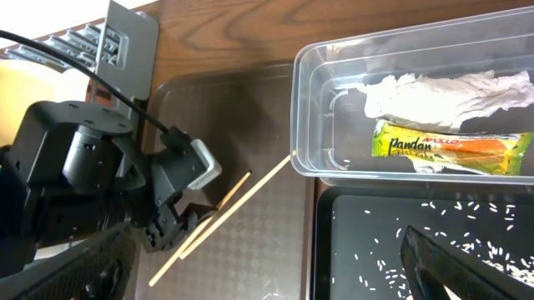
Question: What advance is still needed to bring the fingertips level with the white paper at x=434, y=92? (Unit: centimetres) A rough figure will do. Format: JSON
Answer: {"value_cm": 21}

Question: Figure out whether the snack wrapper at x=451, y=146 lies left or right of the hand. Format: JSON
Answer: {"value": "right"}

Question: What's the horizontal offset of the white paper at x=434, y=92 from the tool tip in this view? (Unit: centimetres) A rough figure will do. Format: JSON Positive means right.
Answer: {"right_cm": 18}

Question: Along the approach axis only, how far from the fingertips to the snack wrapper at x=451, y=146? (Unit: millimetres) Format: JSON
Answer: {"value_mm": 179}

